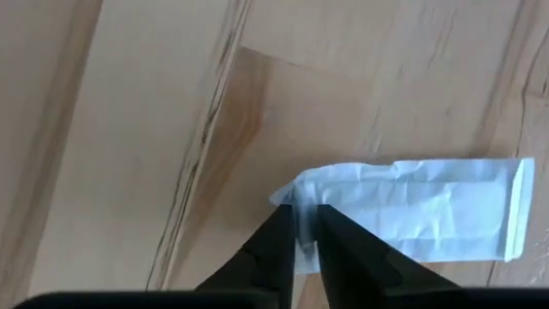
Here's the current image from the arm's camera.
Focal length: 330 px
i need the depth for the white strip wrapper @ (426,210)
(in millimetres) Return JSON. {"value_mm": 89}
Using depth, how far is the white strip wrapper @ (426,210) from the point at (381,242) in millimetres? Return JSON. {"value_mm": 22}
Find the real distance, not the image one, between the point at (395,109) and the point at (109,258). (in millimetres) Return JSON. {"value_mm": 83}
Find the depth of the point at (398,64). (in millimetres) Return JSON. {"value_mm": 83}
